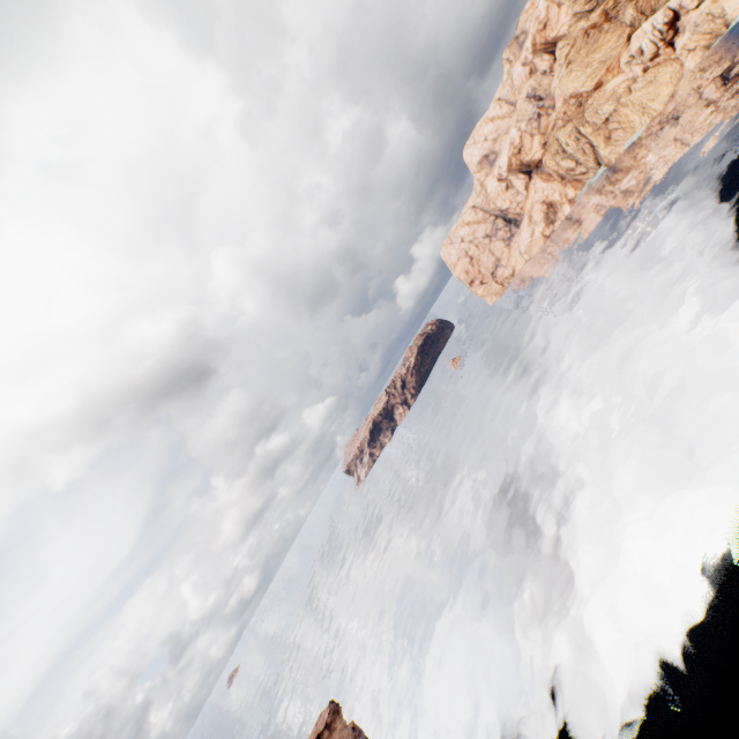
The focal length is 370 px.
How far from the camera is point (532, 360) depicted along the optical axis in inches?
2908

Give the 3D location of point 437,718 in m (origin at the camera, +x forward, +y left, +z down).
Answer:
(42.56, -7.78, 40.23)

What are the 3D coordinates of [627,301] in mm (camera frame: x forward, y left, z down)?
(53844, -37606, -9843)

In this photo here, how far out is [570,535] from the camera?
3903 centimetres

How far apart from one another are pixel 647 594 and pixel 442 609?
32.9 meters

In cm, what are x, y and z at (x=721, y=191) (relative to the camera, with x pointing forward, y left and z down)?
(4778, -4547, -2307)

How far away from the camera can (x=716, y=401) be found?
105 ft

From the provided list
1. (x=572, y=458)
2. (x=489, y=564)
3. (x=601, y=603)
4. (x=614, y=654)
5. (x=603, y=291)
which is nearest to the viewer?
(x=614, y=654)

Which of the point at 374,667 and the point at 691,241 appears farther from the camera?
the point at 374,667

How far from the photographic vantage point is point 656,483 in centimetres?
3312

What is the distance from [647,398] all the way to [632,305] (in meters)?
18.9

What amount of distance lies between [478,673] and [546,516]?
18.6 metres

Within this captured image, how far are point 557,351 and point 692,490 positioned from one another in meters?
39.3

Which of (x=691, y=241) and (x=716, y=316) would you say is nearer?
(x=716, y=316)

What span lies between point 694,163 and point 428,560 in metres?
78.9

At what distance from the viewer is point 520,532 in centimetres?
4728

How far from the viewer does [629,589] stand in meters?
30.0

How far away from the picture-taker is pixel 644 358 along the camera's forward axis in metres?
43.6

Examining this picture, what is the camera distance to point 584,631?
3162 cm

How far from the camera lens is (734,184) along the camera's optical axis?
151 feet

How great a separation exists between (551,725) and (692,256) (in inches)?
2055

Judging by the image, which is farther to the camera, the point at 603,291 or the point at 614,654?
the point at 603,291

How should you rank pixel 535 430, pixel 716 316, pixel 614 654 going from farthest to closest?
1. pixel 535 430
2. pixel 716 316
3. pixel 614 654
